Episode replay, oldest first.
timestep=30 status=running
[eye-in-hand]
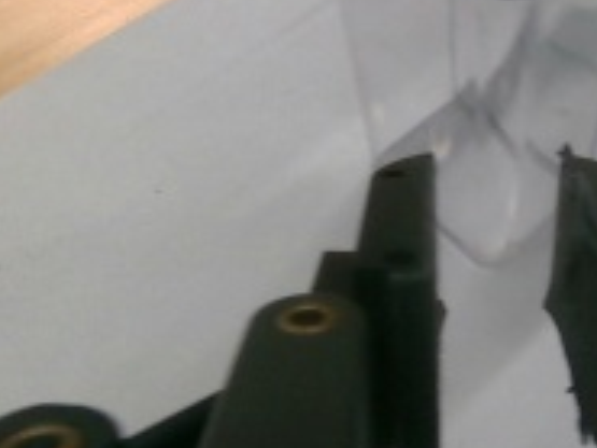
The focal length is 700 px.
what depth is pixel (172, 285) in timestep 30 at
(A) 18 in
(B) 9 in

B

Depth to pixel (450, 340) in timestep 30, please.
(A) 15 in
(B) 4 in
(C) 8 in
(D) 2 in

C

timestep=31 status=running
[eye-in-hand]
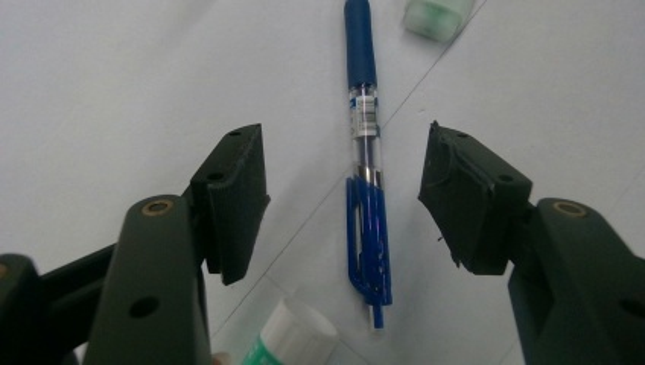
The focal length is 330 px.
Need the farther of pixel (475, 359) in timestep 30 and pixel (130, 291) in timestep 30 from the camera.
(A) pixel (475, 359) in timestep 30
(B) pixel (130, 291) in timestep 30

B

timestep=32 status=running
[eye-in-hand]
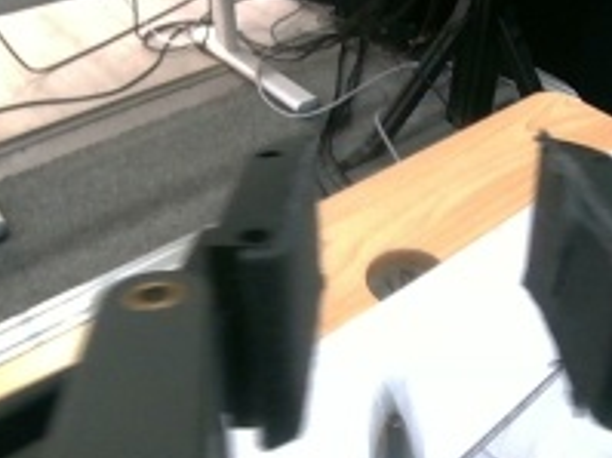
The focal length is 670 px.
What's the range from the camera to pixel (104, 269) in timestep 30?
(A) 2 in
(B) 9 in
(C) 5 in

B

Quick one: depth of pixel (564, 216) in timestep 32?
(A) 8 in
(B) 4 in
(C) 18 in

B

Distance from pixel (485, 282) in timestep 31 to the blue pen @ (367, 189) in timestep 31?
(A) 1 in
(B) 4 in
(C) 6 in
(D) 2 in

D

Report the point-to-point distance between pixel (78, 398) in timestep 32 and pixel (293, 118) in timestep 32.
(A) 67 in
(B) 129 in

A

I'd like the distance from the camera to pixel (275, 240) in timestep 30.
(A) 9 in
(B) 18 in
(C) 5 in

A

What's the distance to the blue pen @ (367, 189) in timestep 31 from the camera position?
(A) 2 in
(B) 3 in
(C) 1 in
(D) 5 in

D

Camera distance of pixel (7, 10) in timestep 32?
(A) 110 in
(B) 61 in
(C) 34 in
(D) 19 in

B

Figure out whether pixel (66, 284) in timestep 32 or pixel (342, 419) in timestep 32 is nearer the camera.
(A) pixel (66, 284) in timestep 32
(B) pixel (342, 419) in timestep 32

B

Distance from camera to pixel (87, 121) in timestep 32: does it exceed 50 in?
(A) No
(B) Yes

B

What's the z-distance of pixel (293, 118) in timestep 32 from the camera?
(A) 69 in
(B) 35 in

A

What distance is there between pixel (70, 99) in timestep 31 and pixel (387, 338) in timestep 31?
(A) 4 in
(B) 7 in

B

